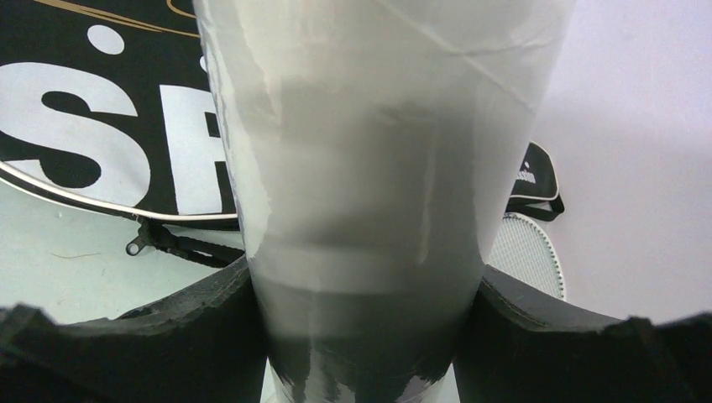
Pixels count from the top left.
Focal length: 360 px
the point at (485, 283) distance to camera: 9.4 cm
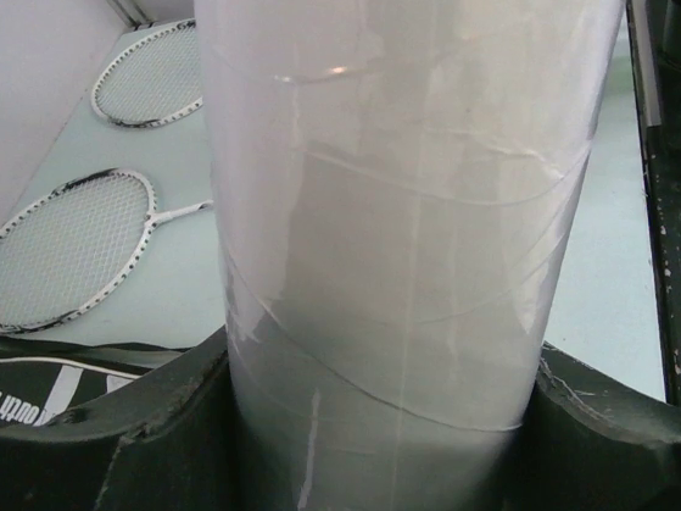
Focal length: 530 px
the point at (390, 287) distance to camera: 6.5 cm
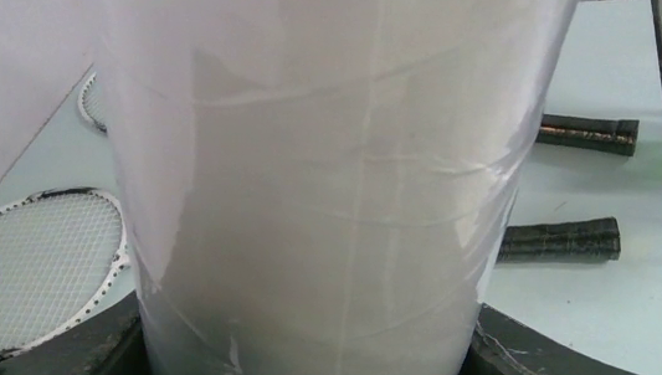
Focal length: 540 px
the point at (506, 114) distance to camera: 6.3 cm
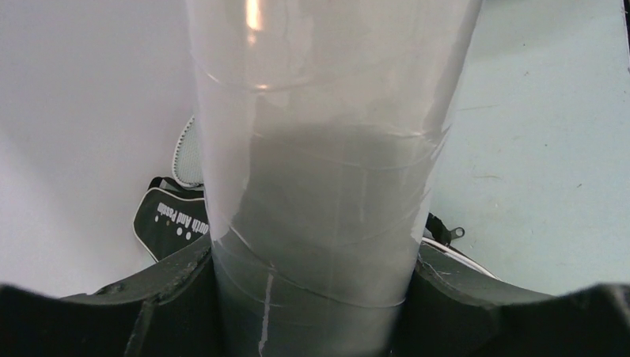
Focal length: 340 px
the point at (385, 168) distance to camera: 6.2 cm
